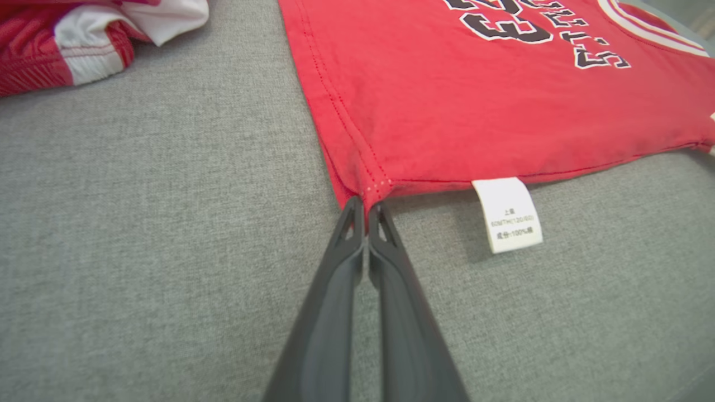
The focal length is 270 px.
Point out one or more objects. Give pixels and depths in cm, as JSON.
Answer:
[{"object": "white care label", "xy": [506, 213], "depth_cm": 11.0}]

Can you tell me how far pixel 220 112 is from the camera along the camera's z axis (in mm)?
132

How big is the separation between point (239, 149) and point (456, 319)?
0.118m

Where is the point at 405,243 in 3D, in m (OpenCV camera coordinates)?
(0.021, 0.022, 0.117)

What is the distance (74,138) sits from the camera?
11.4 centimetres

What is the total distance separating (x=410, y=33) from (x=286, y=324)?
0.200 m

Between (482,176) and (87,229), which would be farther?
(482,176)

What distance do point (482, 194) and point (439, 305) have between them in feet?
0.161

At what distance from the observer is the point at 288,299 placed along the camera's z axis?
100 mm

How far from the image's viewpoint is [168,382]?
8.4 centimetres

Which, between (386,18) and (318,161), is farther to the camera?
(386,18)

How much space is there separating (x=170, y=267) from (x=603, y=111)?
0.264 metres

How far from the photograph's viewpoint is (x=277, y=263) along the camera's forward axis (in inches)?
4.13

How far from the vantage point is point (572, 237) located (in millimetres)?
134

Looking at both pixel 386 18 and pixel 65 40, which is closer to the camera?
pixel 65 40

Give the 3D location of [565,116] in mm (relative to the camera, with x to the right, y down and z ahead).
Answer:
(134, -49, 170)

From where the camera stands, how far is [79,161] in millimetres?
110

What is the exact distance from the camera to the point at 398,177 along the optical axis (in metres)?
0.121
